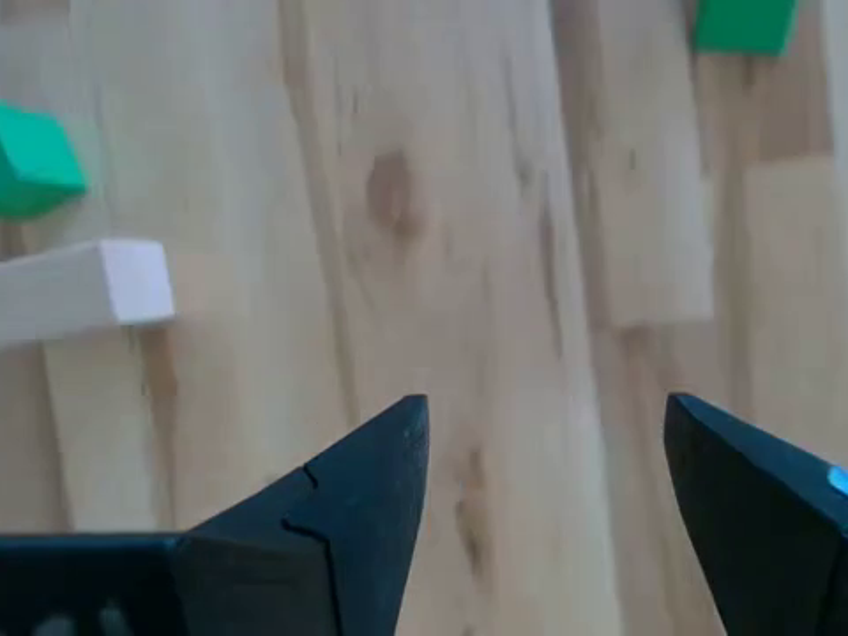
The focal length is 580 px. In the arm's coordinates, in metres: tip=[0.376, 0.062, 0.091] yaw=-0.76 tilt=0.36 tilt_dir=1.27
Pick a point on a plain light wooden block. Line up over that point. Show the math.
Plain light wooden block: pixel (73, 290)
Going straight down, the gripper lands at: (574, 360)
Offset right in the picture ~ -0.169 m
Offset up in the picture ~ 0.026 m
Picture right, in the arm's axes = (cos(yaw), sin(yaw)) = (cos(-0.76), sin(-0.76)) = (0.725, -0.689)
Picture up, in the arm's axes = (-sin(yaw), cos(yaw)) = (0.689, 0.725)
Move = offset right * picture right + offset up * picture up = -0.169 * (0.725, -0.689) + 0.026 * (0.689, 0.725) = (-0.105, 0.135) m
Goal = tip + move = (0.376, 0.062) + (-0.105, 0.135) = (0.271, 0.197) m
Distance to move = sqrt((-0.105)**2 + 0.135**2) = 0.171 m
Lined up before moving (within 0.02 m)? 0.171 >= 0.02, so no
